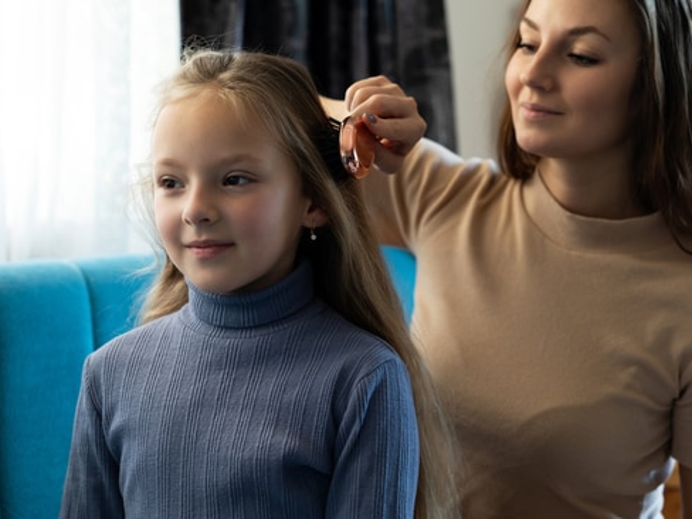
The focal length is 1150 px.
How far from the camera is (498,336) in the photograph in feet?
4.69

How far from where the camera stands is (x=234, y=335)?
3.77 feet

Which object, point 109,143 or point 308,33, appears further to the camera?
point 308,33

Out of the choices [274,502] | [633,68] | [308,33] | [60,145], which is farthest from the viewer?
[308,33]

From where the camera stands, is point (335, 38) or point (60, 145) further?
point (335, 38)

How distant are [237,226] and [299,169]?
108 mm

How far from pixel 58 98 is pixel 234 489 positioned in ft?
3.22

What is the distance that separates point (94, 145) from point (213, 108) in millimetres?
870

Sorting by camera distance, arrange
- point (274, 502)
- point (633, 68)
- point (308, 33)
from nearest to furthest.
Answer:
1. point (274, 502)
2. point (633, 68)
3. point (308, 33)

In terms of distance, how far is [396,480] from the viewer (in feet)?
3.53

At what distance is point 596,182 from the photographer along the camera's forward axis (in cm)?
143

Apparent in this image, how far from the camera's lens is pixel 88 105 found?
1.92 metres

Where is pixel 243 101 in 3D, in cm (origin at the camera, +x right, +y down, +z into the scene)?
(-10, -15, 113)

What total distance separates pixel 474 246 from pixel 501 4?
1.69 m

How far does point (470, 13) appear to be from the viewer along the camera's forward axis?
302 centimetres

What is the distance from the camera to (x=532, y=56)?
4.52ft

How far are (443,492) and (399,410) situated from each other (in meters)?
0.19

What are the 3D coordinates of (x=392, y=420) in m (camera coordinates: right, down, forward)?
(0.04, 0.15, 1.08)

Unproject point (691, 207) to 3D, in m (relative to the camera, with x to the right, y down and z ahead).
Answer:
(0.42, -0.06, 1.38)

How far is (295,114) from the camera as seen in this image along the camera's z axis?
3.87 ft

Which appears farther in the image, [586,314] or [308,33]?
[308,33]

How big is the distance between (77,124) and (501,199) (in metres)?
0.75

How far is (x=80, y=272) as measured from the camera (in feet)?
5.24
